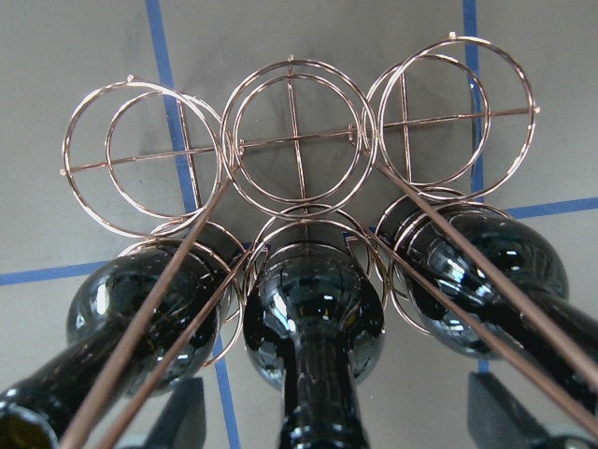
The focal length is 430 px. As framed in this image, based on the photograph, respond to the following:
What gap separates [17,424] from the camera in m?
0.115

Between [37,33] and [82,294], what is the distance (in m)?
0.243

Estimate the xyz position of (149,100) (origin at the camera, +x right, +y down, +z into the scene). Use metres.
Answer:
(-0.123, -0.096, 0.341)

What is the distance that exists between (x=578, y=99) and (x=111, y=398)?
383 millimetres

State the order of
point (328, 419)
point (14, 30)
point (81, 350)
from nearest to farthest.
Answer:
point (328, 419) < point (81, 350) < point (14, 30)

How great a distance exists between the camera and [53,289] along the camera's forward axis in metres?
0.375

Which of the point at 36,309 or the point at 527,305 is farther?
the point at 36,309

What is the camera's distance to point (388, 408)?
405 mm

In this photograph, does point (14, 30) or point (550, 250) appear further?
point (14, 30)

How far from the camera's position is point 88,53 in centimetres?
33.2

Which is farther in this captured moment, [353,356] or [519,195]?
[519,195]

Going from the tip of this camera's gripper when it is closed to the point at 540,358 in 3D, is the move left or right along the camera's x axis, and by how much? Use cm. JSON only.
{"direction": "right", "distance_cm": 7.0}

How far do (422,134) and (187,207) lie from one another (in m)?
0.203

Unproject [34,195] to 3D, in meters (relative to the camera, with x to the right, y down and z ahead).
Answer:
(-0.224, -0.022, 0.356)

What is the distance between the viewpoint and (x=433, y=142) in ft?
1.157

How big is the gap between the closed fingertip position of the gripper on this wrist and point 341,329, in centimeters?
2.0

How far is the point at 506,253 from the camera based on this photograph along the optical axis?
0.634ft

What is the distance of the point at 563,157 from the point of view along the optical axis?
1.167 feet

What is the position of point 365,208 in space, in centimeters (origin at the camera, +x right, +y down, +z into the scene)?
(5.1, -1.1, 36.1)

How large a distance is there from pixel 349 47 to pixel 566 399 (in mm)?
282

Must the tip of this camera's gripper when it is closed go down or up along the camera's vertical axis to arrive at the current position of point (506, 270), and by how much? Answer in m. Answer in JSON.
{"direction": "up", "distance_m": 0.039}

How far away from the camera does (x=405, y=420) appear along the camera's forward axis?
409 millimetres

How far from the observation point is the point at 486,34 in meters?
0.334

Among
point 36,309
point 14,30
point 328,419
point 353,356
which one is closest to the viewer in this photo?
point 328,419

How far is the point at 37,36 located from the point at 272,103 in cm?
18.6

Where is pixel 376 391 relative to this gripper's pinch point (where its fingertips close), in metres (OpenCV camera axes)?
(0.056, 0.097, 0.241)

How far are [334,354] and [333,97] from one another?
0.795ft
